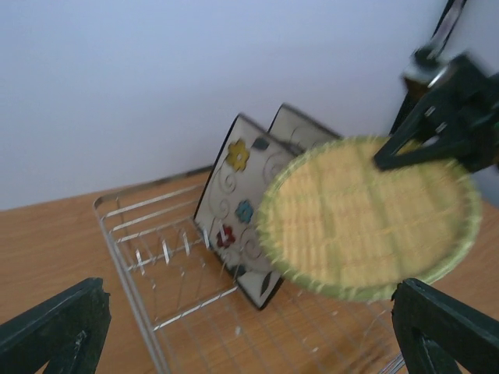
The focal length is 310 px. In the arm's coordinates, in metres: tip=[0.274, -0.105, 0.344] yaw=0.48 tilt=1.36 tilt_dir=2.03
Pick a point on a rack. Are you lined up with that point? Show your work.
Rack: pixel (199, 326)
Where the gripper would land if it went straight down: below the image
Error right in the image ≈ -0.038 m
Error up in the image ≈ 0.165 m
Image right, in the arm's axes = (cos(yaw), sin(yaw)) = (cos(0.48), sin(0.48)) = (0.887, 0.462)
Image up, in the arm's axes = (-sin(yaw), cos(yaw)) = (-0.462, 0.887)
Move = error right × image right + error up × image up = -0.038 × (0.887, 0.462) + 0.165 × (-0.462, 0.887) = (-0.110, 0.129) m
Target = tip + move = (0.274, -0.105) + (-0.110, 0.129) = (0.164, 0.024) m
Distance to move = √((-0.110)² + 0.129²) = 0.170 m
Lined up (within 0.02 m)? 0.170 ≥ 0.02, so no
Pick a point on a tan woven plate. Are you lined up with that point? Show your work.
Tan woven plate: pixel (348, 229)
Where the gripper would land if it went straight down: below the image
Error right in the image ≈ 0.093 m
Error up in the image ≈ 0.131 m
Image right, in the arm's axes = (cos(yaw), sin(yaw)) = (cos(0.48), sin(0.48)) = (0.887, 0.462)
Image up, in the arm's axes = (-sin(yaw), cos(yaw)) = (-0.462, 0.887)
Move = error right × image right + error up × image up = 0.093 × (0.887, 0.462) + 0.131 × (-0.462, 0.887) = (0.022, 0.159) m
Target = tip + move = (0.274, -0.105) + (0.022, 0.159) = (0.296, 0.054) m
Distance to move = √(0.022² + 0.159²) = 0.161 m
Lined up (within 0.02 m)? 0.161 ≥ 0.02, so no
